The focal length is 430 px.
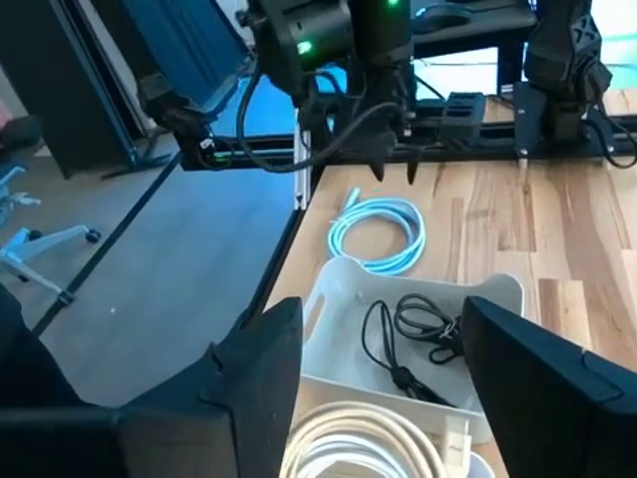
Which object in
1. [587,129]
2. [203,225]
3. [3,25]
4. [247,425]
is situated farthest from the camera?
[3,25]

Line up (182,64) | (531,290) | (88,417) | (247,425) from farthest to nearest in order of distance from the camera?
(182,64) > (531,290) > (247,425) > (88,417)

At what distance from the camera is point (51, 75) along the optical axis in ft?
8.449

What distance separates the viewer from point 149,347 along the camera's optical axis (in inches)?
67.69

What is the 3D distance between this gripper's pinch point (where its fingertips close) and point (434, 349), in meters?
0.343

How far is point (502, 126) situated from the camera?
0.654 metres

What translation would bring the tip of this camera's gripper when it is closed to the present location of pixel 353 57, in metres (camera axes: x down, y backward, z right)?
(-0.175, -0.262, 0.013)

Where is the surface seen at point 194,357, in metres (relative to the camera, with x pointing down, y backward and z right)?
(0.439, -1.622, -0.455)

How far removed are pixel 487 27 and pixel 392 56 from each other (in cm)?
59.4

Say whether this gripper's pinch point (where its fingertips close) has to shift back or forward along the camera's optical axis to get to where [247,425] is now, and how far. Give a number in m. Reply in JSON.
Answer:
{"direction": "back", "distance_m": 0.043}

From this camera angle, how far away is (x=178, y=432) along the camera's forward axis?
44 millimetres

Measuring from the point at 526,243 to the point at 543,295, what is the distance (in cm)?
7.9

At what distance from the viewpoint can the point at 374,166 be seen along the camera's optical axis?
0.476 m

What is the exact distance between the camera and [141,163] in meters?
2.876

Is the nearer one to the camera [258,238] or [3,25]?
[258,238]

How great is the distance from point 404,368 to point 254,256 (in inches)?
61.30

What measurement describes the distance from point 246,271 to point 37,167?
7.521 ft

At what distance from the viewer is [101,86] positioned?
8.623 ft

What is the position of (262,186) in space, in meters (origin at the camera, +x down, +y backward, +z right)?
(-0.278, -2.315, -0.294)

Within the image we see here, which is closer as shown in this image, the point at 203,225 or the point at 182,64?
the point at 203,225

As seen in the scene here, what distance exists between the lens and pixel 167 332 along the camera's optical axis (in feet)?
5.718

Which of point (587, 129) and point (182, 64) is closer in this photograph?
point (587, 129)

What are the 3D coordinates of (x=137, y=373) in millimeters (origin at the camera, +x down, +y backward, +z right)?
(500, -1639, -669)

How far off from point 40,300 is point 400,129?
2.240 metres

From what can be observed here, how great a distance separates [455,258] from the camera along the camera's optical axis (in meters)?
0.520

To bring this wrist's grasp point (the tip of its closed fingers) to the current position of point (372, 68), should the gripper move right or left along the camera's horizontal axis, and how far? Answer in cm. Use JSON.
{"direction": "right", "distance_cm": 2.9}

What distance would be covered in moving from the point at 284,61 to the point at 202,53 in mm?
3070
